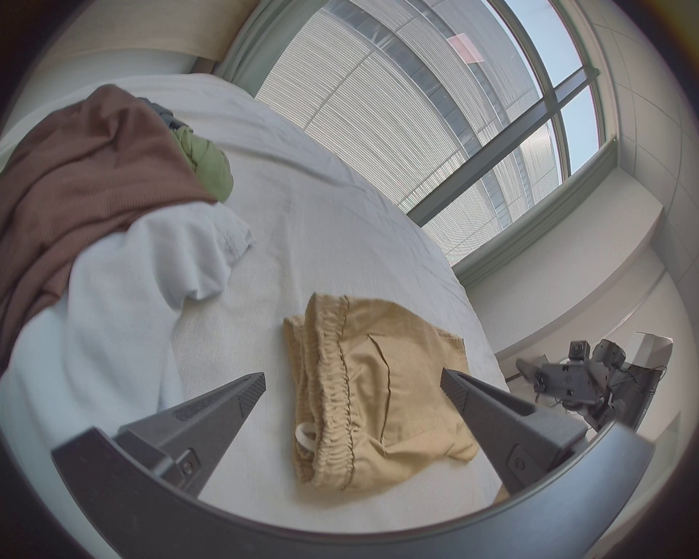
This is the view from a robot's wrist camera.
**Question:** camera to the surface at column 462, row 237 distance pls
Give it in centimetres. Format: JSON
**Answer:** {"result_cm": 154.3}

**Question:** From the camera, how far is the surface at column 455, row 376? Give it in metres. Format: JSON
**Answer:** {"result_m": 0.077}

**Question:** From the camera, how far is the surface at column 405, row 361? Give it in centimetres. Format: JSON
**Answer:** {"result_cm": 21.6}

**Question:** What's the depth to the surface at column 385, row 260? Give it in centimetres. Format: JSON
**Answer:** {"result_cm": 44.8}

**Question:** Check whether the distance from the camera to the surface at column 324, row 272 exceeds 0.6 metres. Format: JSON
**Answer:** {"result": false}

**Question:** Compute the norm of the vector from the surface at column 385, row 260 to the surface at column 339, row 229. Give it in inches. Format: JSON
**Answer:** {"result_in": 5.6}

